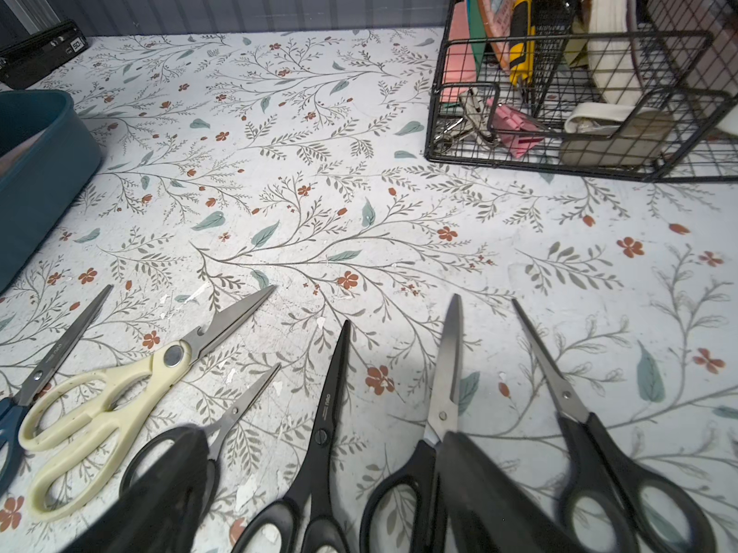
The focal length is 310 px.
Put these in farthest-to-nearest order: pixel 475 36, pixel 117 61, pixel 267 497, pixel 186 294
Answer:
1. pixel 117 61
2. pixel 475 36
3. pixel 186 294
4. pixel 267 497

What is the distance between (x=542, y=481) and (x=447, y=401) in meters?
0.059

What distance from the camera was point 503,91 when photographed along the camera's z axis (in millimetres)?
356

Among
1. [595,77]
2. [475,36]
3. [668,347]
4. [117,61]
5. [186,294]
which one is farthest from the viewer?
[117,61]

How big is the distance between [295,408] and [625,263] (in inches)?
10.10

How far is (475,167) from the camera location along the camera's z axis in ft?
1.010

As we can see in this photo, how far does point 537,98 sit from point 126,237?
1.423 ft

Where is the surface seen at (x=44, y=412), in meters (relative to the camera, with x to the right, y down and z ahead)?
(-0.246, 0.097, 0.205)

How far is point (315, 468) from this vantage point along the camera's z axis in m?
0.183

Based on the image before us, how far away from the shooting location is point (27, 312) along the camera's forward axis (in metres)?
0.243

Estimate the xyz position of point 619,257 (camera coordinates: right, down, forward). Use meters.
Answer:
(0.182, -0.014, 0.257)

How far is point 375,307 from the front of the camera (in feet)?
0.789

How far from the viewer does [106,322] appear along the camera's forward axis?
23.7cm

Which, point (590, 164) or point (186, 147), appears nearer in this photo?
point (590, 164)

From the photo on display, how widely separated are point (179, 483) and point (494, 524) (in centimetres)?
7.4

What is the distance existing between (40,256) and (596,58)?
0.534 m

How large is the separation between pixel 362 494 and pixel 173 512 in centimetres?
13.6

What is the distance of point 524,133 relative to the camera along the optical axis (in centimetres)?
27.5

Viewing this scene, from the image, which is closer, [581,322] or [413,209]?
[581,322]

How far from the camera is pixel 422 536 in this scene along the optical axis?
16.7 cm

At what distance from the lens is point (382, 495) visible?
17.8 cm

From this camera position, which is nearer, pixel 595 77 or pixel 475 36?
pixel 595 77

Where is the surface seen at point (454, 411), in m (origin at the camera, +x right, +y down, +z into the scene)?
(0.050, 0.077, 0.200)
